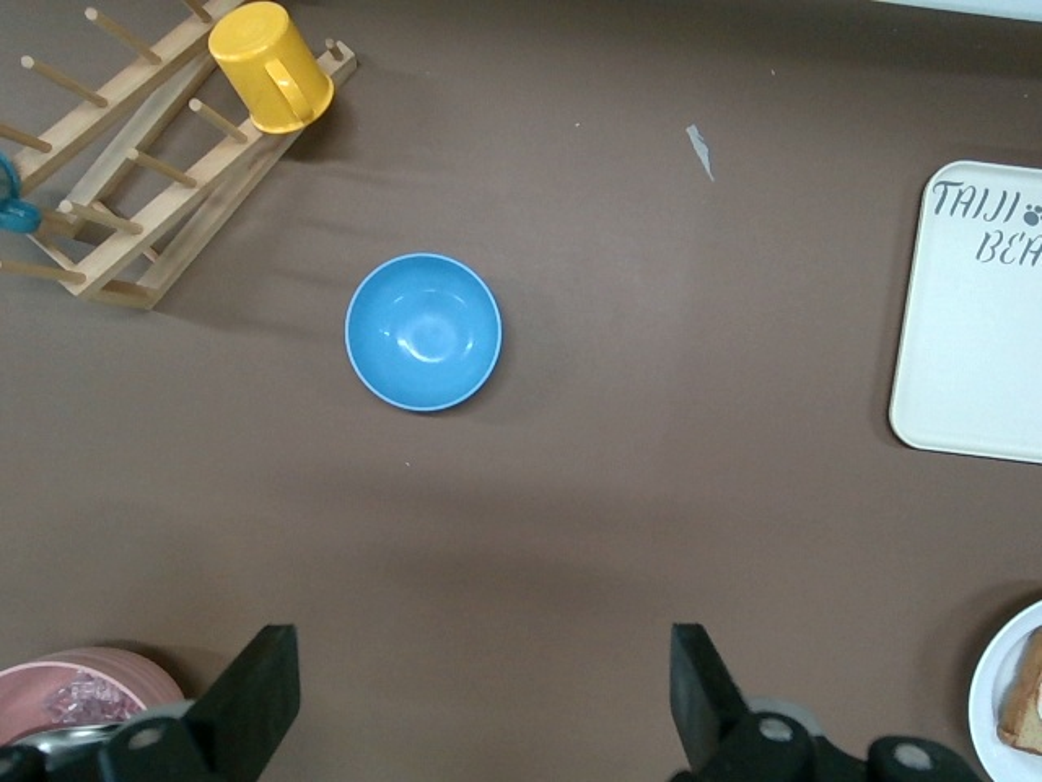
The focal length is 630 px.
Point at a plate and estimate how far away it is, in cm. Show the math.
Pixel: (425, 325)
Endpoints: (367, 276), (478, 387)
Size in the image = √((478 − 367)² + (387 − 276)²) = 157 px
Actual size ≈ 13.4 cm
Distance from the camera = focal length × actual size / size in the image = 630 × 13.4 / 157 = 53.8 cm
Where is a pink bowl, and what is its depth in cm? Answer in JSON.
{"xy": [26, 683], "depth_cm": 55.3}
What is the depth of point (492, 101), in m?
0.57
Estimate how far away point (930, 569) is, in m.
0.59
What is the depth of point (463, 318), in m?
0.57
